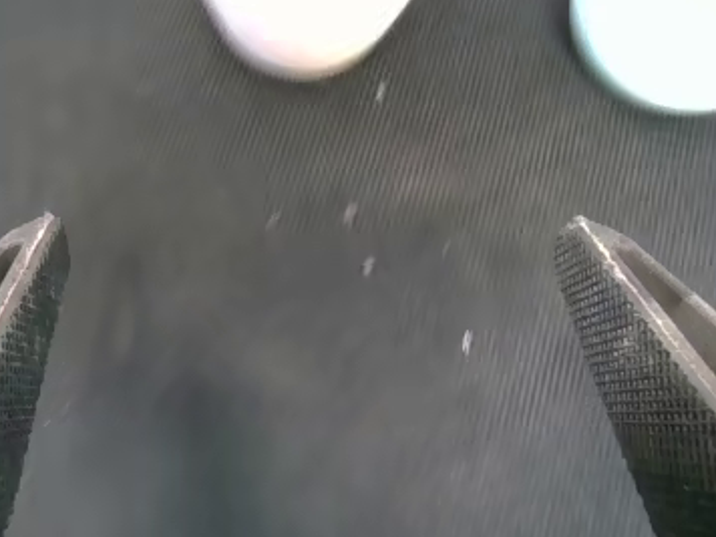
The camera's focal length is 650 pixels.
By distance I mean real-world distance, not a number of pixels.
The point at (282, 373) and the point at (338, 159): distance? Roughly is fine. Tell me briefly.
That's roughly 6 centimetres.
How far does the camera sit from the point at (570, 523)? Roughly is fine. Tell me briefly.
Depth: 16 centimetres.
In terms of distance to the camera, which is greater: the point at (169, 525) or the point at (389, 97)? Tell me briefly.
The point at (389, 97) is the more distant one.
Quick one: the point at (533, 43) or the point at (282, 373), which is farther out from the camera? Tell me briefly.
The point at (533, 43) is further.
